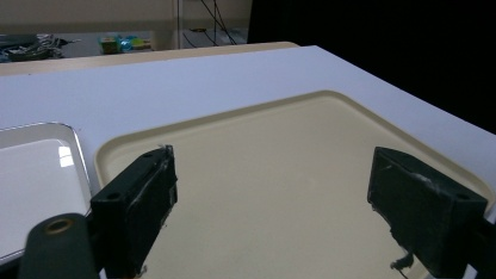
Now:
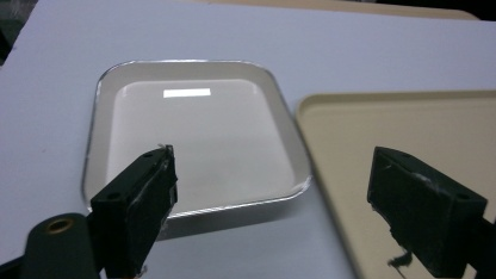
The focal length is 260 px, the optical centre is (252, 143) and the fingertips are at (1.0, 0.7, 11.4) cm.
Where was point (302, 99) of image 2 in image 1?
[104, 143]
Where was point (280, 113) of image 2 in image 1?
[79, 162]
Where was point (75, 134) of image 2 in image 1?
out of view
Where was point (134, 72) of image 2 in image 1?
out of view
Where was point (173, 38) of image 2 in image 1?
out of view
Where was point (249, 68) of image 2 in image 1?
[51, 127]
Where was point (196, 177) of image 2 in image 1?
out of view
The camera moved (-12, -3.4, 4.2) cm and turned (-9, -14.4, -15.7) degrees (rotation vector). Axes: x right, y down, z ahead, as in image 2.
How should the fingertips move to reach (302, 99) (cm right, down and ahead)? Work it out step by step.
In image 1: (104, 143)
Lens distortion: small
Corrected for the turn = (104, 143) rotated by (9, 14.4, 15.7) degrees = (189, 75)
Parallax in x = 189 - 302 = -113 px
Pixels from centre = 189 - 252 = -63 px
Depth = (focal length × move right - pixels from centre × move ahead) / parallax = (260 × (-12) - (-63) × 4.2) / (-113) = (-3120 - (-264.6)) / (-113) = -2855.4 / (-113) = 25.3 cm
Right of the camera = (x - centre x) × depth / focal length = (302 - 252) × 25.3 / 260 = 4.9 cm
Down from the camera = (y - centre y) × depth / focal length = (99 - 143) × 25.3 / 260 = -4.3 cm
Offset = (right, down, depth) - fingertips = (4.9, -4.3, 25.3) - (1.0, 0.7, 11.4) = (3.9, -5.0, 13.9) cm
Between the fingers? no
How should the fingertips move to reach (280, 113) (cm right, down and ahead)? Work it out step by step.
In image 1: (79, 162)
Lens distortion: small
Corrected for the turn = (79, 162) rotated by (9, 14.4, 15.7) degrees = (165, 87)
Parallax in x = 165 - 280 = -115 px
Pixels from centre = 165 - 252 = -87 px
Depth = (focal length × move right - pixels from centre × move ahead) / parallax = (260 × (-12) - (-87) × 4.2) / (-115) = (-3120 - (-365.4)) / (-115) = -2754.6 / (-115) = 24.0 cm
Right of the camera = (x - centre x) × depth / focal length = (280 - 252) × 24.0 / 260 = 2.6 cm
Down from the camera = (y - centre y) × depth / focal length = (113 - 143) × 24.0 / 260 = -2.8 cm
Offset = (right, down, depth) - fingertips = (2.6, -2.8, 24.0) - (1.0, 0.7, 11.4) = (1.6, -3.5, 12.6) cm
Between the fingers? no
